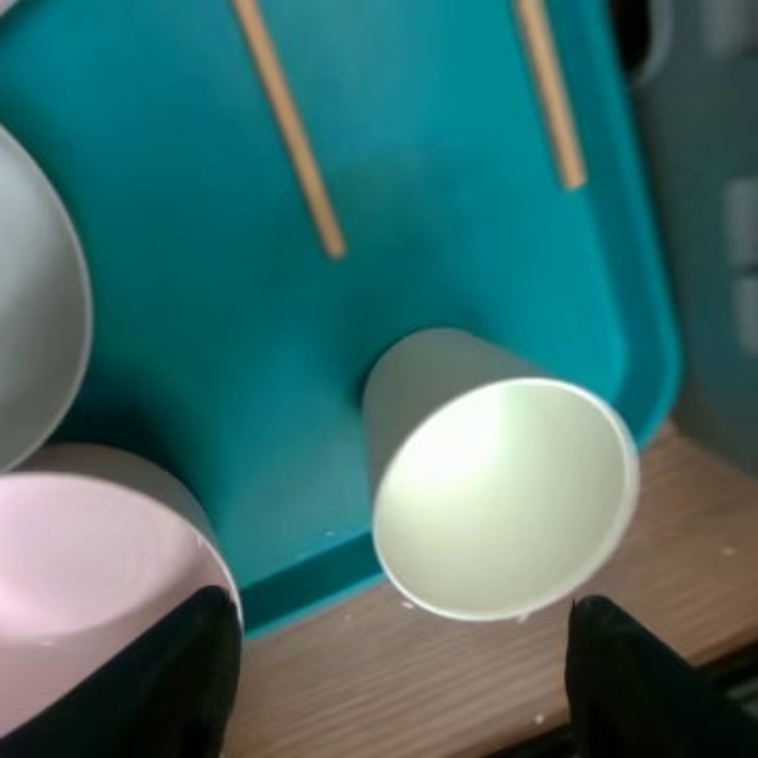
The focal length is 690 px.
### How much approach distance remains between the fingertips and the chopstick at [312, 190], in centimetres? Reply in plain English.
Depth-wise, along the approach, the chopstick at [312, 190] lies in front of the fingers by 16.4 cm.

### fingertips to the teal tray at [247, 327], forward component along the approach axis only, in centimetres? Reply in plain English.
Ignoring sideways offset, the teal tray at [247, 327] is ahead of the fingertips along the gripper's pointing direction by 15.8 cm.

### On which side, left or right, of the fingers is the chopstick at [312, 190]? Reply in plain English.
Relative to the end effector, the chopstick at [312, 190] falls on the left.

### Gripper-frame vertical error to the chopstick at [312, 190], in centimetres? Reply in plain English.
The up/down offset of the chopstick at [312, 190] from the tool axis, in the tool frame, is 2.8 cm up.

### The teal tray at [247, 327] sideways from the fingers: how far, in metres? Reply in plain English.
I need to move sideways to line up with the teal tray at [247, 327], and the move is 0.056 m to the left.

